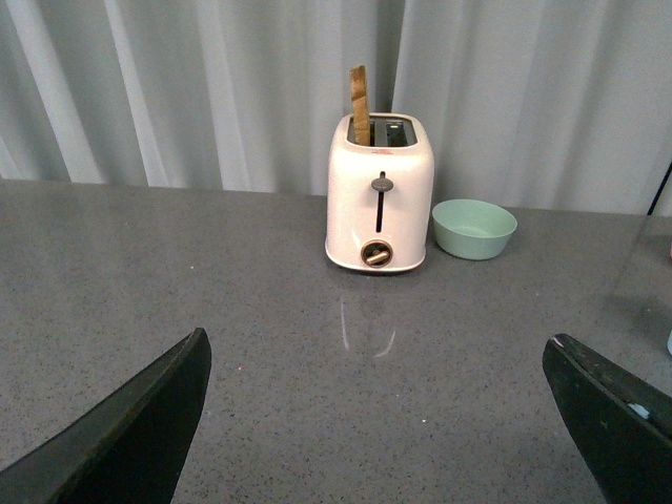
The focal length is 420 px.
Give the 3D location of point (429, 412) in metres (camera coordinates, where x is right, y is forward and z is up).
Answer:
(0.084, 0.374, -0.144)

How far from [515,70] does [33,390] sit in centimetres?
72.2

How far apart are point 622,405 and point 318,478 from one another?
29.3 centimetres

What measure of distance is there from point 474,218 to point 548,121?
20.2cm

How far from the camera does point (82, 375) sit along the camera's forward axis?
0.407 m

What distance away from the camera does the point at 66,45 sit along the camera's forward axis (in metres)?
0.685

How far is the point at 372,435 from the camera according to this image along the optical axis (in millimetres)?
353

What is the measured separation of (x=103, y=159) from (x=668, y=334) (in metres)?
0.925

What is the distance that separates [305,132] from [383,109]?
0.140 meters

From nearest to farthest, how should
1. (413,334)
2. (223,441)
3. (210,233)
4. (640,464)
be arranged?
(640,464) → (223,441) → (413,334) → (210,233)

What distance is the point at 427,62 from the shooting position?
0.642m

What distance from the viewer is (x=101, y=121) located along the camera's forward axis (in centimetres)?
76.4

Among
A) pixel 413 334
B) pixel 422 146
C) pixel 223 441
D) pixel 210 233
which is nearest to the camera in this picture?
pixel 223 441

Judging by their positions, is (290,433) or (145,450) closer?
(145,450)

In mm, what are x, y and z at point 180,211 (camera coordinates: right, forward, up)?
(-271, 731, 70)

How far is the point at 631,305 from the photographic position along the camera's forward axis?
0.514 meters

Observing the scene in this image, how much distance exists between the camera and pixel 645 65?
2.027 feet

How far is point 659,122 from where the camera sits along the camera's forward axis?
653 millimetres

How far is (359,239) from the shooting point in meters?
0.521

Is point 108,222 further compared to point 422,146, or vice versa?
point 108,222

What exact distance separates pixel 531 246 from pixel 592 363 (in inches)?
23.93

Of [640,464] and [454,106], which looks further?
[454,106]

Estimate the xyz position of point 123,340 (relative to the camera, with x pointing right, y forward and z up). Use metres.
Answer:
(-0.230, 0.450, -0.096)
